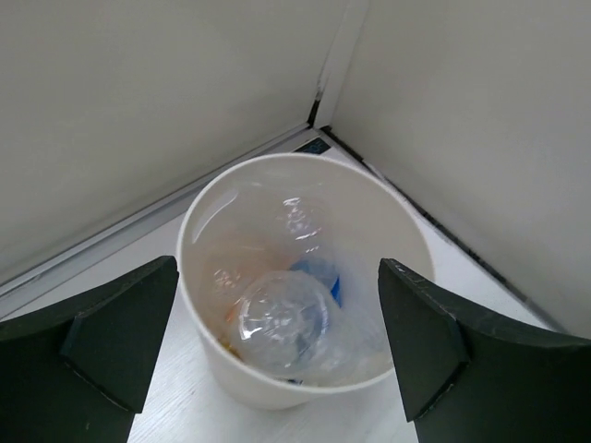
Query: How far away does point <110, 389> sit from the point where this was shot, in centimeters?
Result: 9.7
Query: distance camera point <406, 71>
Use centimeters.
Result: 58.1
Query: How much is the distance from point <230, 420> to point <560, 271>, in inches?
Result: 21.2
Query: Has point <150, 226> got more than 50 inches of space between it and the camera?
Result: No
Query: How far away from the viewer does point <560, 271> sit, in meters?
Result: 0.564
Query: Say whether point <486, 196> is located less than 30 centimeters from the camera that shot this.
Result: No
